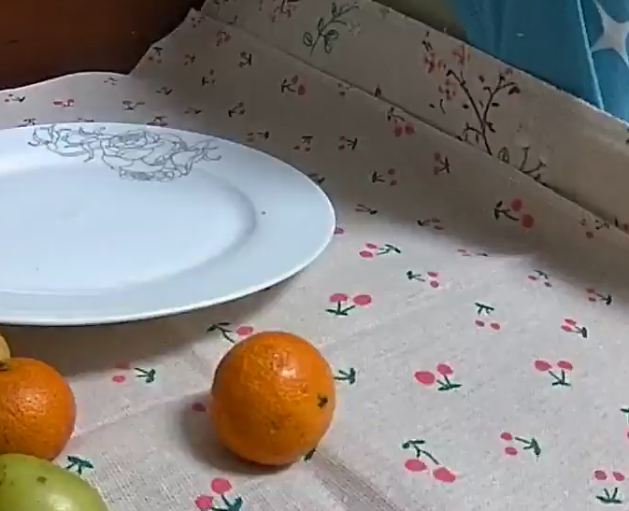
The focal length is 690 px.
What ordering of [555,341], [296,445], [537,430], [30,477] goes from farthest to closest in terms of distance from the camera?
[555,341] → [537,430] → [296,445] → [30,477]

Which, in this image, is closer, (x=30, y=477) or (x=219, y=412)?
(x=30, y=477)

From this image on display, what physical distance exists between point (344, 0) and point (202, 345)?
0.754ft

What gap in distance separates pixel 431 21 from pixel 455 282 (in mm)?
136

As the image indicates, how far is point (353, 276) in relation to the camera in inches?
10.12

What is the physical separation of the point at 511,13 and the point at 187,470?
0.222m

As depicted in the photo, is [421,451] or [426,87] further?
[426,87]

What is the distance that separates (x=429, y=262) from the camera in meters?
0.273

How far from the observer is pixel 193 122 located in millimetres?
409

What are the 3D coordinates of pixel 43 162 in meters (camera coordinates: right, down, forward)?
(-0.131, -0.049, 0.323)

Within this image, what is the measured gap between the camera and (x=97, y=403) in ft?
0.607

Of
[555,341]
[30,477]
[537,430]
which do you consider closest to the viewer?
[30,477]

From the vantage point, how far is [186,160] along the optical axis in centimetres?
33.4

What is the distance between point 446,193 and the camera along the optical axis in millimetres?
323

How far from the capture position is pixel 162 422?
0.179 meters

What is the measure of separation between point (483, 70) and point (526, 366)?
13.5 cm

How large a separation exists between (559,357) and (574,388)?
0.056 ft

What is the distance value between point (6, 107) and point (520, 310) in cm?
32.6

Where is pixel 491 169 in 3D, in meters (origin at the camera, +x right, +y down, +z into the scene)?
(0.078, -0.039, 0.301)

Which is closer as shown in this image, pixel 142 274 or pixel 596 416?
pixel 596 416

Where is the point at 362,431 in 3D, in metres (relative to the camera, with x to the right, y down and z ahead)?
(0.014, 0.047, 0.186)

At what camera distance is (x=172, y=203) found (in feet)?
0.972

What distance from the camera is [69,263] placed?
24.0 centimetres
